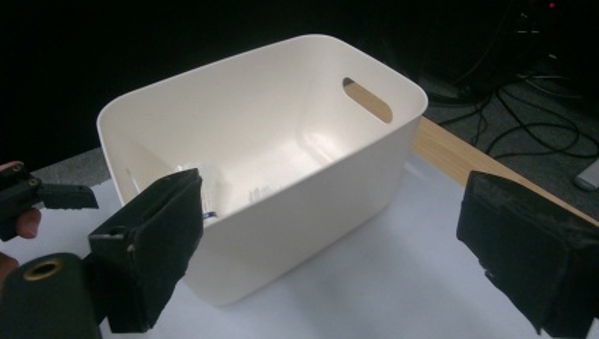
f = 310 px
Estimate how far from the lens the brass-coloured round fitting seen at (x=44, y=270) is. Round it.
0.06 m.
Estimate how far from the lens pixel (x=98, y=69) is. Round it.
1.04 m.
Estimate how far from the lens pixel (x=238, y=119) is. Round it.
0.37 m.
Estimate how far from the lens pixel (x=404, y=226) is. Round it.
0.35 m.
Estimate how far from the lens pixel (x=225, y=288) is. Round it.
0.26 m.
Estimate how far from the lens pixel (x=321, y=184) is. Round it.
0.23 m.
